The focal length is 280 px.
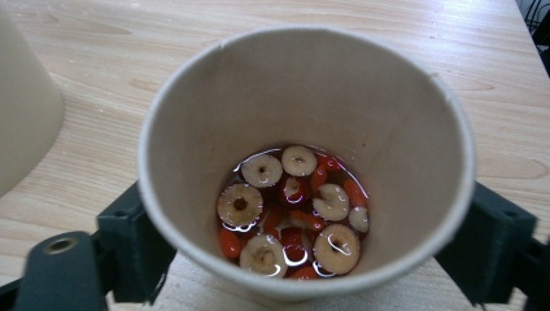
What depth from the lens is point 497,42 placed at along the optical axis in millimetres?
220

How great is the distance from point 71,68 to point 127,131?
0.085 meters

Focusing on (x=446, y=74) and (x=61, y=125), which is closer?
(x=61, y=125)

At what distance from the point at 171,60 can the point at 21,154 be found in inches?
4.30

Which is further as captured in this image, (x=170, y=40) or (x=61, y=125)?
(x=170, y=40)

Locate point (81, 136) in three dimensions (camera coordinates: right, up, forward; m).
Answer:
(-0.115, 0.011, 0.166)

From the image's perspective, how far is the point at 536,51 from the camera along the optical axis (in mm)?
213

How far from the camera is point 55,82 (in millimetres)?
195

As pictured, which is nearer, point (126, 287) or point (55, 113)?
point (126, 287)

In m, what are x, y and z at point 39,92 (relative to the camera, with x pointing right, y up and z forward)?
(-0.131, 0.035, 0.156)

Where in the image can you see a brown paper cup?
(311,91)

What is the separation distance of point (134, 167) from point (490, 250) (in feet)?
0.509

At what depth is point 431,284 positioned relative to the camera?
11.9 centimetres

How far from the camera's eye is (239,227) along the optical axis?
101 millimetres

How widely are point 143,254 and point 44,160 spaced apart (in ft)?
0.445

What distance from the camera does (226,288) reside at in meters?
0.119

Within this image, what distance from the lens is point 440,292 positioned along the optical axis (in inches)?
4.63

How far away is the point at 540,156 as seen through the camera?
0.157m
